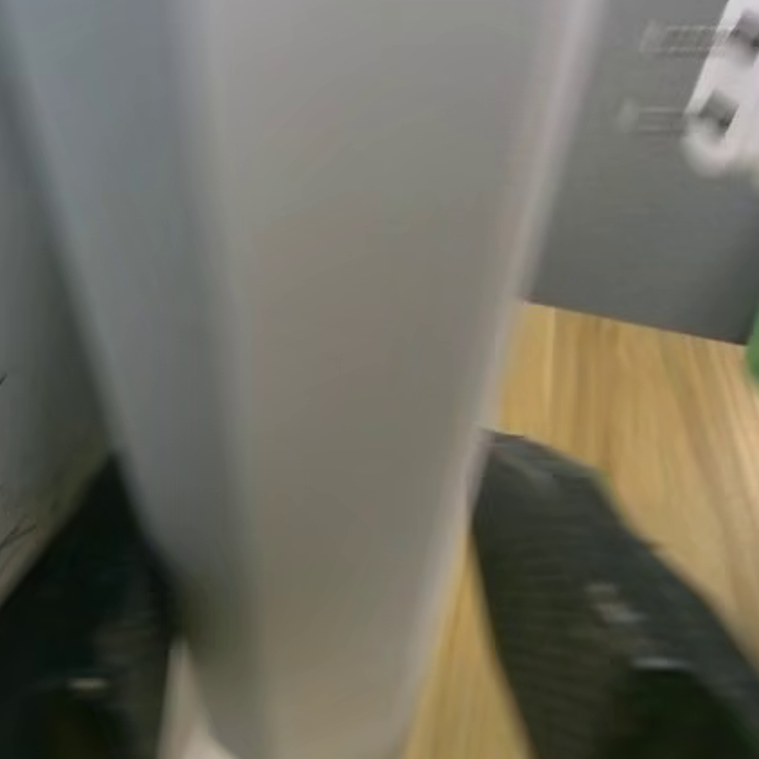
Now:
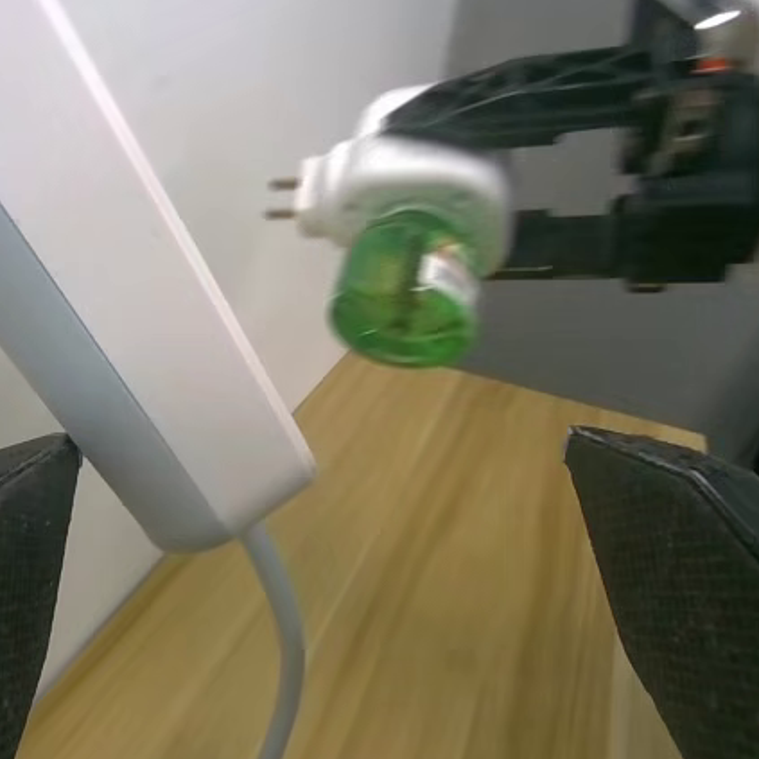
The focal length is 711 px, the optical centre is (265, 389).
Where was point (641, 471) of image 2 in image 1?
on the gripper
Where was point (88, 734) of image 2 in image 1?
hidden
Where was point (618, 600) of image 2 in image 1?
on the gripper
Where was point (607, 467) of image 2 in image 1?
on the gripper
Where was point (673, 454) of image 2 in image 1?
on the gripper
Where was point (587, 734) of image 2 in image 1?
out of view
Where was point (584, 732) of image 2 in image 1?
out of view
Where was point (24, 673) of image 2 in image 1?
on the gripper
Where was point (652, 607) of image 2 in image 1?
on the gripper
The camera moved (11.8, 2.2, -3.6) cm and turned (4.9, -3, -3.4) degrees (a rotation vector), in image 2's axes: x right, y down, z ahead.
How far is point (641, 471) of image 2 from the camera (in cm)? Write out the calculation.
In image 1: it moves with the camera, so can't triangulate
Depth ≈ 8.3 cm
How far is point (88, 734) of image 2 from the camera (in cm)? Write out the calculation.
In image 1: hidden, so can't triangulate
Depth ≈ 30.0 cm
